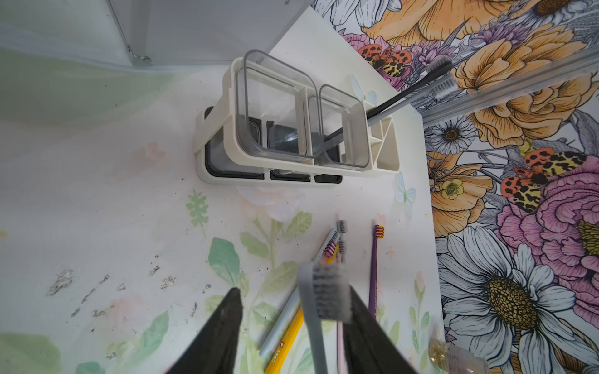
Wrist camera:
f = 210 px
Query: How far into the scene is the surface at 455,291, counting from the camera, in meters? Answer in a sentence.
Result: Relative to the camera, the surface at 455,291 sits at a depth of 0.604 meters.
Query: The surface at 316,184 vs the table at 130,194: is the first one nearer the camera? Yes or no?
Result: No.
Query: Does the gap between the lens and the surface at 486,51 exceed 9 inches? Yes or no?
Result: Yes.
